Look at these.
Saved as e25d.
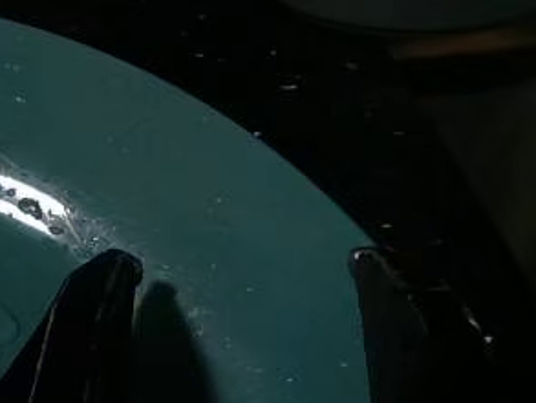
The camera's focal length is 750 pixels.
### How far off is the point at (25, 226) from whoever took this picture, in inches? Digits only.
5.1

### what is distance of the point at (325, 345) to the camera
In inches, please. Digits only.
4.4

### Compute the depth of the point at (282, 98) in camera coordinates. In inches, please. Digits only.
9.3

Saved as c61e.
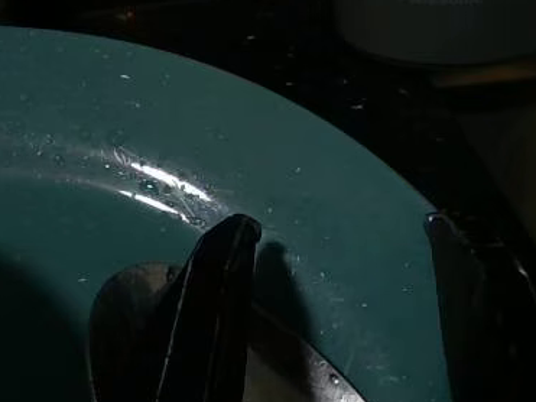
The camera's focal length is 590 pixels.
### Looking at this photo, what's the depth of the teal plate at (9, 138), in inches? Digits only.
6.0

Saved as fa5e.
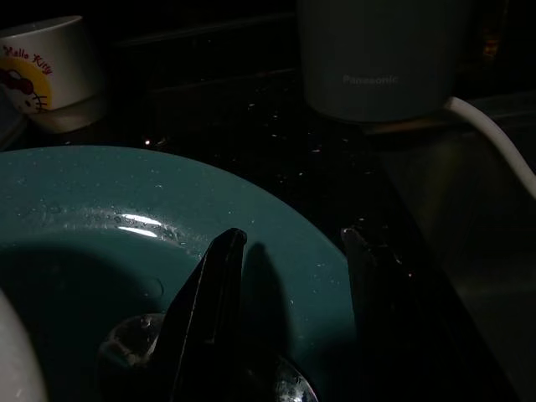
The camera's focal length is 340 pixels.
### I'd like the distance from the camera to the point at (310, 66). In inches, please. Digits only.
9.7

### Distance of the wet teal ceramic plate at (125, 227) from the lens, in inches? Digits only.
6.1

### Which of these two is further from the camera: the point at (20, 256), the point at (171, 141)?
point at (171, 141)

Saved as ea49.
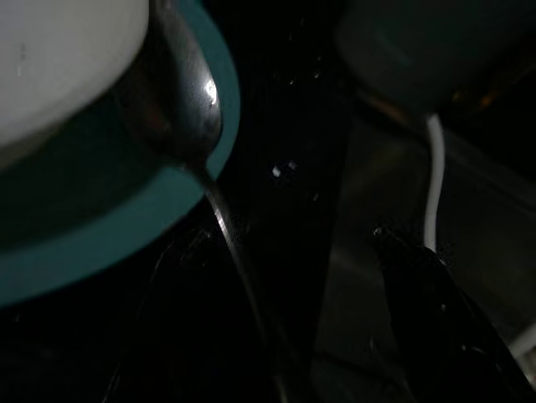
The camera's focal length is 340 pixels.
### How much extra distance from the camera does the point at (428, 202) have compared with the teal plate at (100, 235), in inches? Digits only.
8.8

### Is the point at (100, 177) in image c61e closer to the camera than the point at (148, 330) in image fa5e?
No

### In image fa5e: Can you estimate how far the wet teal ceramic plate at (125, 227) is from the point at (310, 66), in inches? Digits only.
6.7

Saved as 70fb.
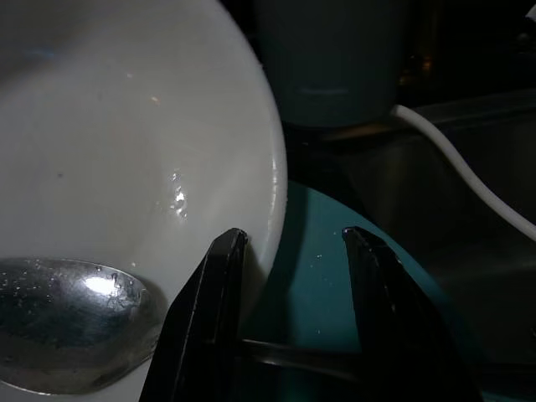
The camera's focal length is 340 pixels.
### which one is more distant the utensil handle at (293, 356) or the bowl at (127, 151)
bowl

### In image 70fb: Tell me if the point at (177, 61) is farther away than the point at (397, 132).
No

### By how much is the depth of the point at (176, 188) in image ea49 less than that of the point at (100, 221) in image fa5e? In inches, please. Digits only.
1.1

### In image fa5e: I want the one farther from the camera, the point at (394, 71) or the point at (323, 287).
point at (394, 71)

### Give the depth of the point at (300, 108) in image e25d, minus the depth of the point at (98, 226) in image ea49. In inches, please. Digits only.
4.7

